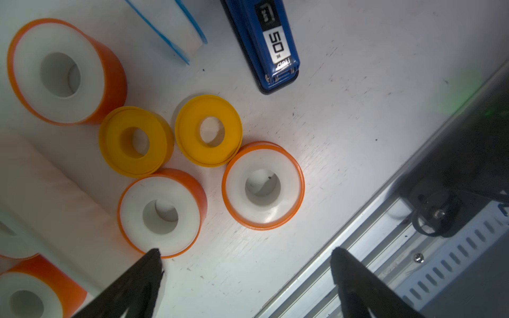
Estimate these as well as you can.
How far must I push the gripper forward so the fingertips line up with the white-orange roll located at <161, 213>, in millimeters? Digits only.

71

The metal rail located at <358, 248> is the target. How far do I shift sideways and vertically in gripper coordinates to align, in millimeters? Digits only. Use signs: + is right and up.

(112, -76)

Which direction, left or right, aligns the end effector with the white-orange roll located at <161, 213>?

left

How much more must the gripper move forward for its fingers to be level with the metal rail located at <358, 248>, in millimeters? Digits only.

64

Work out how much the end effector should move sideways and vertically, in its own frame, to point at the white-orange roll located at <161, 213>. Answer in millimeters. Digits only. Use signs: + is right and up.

(-89, -38)

